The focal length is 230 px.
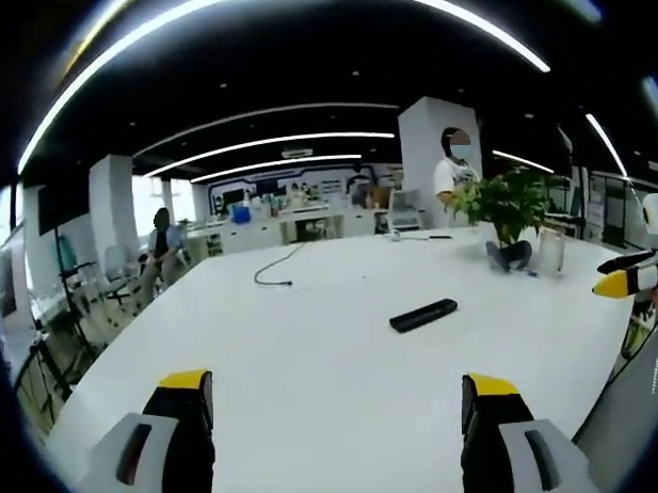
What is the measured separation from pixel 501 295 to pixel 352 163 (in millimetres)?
4720

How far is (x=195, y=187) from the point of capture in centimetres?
438.1

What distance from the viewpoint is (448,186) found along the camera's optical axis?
50.86 inches

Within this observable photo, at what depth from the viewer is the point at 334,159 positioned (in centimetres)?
473.8

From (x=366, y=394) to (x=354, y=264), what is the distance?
53.0 cm

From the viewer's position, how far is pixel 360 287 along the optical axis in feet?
1.825

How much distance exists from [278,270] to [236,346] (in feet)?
1.374

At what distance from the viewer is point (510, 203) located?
52.6 centimetres

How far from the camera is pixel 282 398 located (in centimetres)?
23.7

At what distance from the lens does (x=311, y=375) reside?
0.279m

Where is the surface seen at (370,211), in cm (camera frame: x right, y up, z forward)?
(49.8, 42.0, 267.1)

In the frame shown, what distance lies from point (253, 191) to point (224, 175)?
90.5 cm

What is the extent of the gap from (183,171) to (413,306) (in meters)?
5.460

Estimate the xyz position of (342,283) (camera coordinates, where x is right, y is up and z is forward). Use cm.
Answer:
(3.7, -9.8, 59.8)

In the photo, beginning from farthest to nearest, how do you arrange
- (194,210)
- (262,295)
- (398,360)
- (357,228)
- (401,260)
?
(194,210) → (357,228) → (401,260) → (262,295) → (398,360)

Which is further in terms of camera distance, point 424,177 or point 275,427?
point 424,177

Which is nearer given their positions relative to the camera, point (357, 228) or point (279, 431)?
point (279, 431)

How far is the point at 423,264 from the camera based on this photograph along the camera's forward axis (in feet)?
2.219

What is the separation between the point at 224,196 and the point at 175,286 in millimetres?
4166

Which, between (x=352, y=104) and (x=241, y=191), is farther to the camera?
(x=241, y=191)

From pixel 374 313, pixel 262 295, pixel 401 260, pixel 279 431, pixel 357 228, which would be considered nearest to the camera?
pixel 279 431

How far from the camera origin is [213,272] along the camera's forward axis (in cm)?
81.1

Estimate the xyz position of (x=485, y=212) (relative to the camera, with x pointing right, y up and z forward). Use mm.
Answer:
(519, 122, 617)
